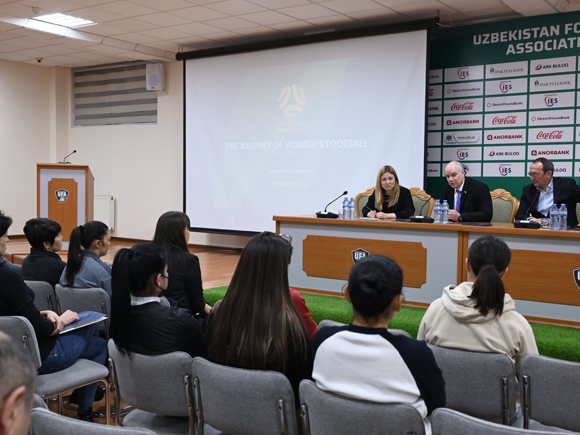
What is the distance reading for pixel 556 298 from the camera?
11.8ft

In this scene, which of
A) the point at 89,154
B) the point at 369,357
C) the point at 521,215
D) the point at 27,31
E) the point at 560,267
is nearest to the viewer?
the point at 369,357

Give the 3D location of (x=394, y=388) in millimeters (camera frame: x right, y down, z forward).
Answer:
(300, 491, 1665)

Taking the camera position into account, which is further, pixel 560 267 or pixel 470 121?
pixel 470 121

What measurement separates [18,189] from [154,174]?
2537 millimetres

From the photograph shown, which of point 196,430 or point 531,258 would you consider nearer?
point 196,430

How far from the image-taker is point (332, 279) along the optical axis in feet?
14.7

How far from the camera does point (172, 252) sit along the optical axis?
10.6ft

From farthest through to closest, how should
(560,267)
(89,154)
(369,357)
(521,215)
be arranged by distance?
(89,154) → (521,215) → (560,267) → (369,357)

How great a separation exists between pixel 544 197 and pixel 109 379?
3573mm

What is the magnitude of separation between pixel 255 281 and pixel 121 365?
2.18ft

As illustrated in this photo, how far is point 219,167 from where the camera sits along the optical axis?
8793 mm

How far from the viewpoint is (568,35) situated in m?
6.08

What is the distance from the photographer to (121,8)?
693 centimetres

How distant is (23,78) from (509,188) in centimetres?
845

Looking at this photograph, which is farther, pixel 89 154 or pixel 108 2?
pixel 89 154

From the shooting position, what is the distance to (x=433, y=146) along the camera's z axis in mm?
7049

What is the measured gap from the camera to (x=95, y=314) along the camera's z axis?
3042 mm

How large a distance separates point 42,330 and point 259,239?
1.26m

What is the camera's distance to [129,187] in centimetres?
1034

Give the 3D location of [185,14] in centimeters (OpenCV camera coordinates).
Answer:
(-125, -245, 711)

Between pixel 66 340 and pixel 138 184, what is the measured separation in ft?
24.7

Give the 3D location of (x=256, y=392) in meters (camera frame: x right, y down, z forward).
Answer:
(-0.11, 0.57, 1.88)
